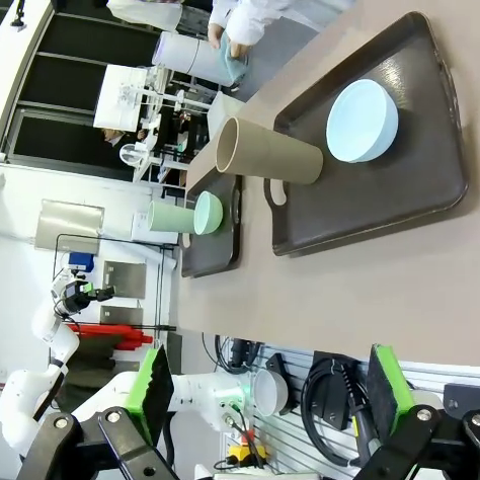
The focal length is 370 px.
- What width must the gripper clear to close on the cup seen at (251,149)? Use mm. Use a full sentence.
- The cup seen at (251,149) is roughly 74 millimeters across.
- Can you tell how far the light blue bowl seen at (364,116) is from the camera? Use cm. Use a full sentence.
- From the viewpoint of this photo, the light blue bowl seen at (364,116) is 43.8 centimeters away.
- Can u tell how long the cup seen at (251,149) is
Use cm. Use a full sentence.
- The maximum extent of the cup seen at (251,149) is roughly 17.4 centimeters.
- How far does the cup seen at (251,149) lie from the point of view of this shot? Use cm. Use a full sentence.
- From where the picture was taken, the cup seen at (251,149) is about 51.7 centimeters away.
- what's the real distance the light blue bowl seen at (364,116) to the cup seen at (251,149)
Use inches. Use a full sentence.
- The light blue bowl seen at (364,116) and the cup seen at (251,149) are 6.6 inches apart.
